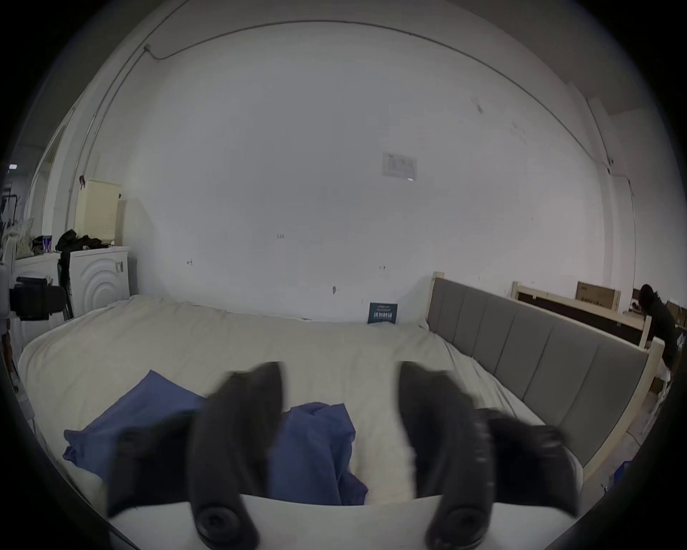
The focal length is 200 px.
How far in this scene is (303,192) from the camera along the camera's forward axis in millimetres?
1098

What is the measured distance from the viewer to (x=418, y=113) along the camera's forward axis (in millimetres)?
1063

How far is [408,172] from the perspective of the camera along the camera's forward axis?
3.678 feet

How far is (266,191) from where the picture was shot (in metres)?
1.08

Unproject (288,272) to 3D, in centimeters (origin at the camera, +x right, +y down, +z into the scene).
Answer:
(-31.9, -1.7, 114.9)

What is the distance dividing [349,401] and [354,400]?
0.047ft

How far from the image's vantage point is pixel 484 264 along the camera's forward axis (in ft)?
4.05

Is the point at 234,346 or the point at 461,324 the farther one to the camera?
the point at 461,324

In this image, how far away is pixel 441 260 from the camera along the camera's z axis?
1206 mm

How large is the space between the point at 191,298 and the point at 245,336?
691 millimetres

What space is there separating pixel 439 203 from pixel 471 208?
0.26 m

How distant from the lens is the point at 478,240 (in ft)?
3.96

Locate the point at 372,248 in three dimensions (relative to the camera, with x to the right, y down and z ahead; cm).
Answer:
(16.8, -15.9, 116.8)

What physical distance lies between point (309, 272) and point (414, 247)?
650mm

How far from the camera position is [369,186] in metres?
1.12

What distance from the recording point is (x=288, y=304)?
1.17 m

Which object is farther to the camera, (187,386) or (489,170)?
(489,170)

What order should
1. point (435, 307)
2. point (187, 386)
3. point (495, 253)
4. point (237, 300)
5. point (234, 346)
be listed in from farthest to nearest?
1. point (495, 253)
2. point (237, 300)
3. point (435, 307)
4. point (234, 346)
5. point (187, 386)

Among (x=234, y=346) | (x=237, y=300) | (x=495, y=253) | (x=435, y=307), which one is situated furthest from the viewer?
(x=495, y=253)

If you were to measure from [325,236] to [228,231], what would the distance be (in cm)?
59.7

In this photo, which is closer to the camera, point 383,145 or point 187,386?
point 187,386

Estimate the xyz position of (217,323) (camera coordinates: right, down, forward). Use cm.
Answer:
(-62.1, 23.6, 86.2)

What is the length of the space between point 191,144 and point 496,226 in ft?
7.55
